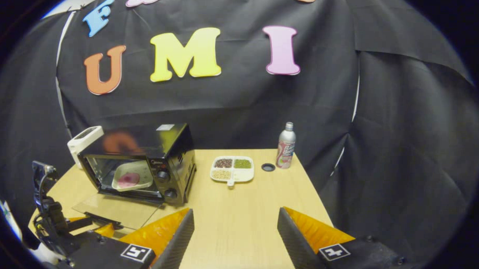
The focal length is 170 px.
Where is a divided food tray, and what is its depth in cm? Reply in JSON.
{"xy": [230, 175], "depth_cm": 58.6}
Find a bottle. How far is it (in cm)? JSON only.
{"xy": [288, 137], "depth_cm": 57.9}
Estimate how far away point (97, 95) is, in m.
0.68
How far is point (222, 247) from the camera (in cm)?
33.0
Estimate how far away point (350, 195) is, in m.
0.79
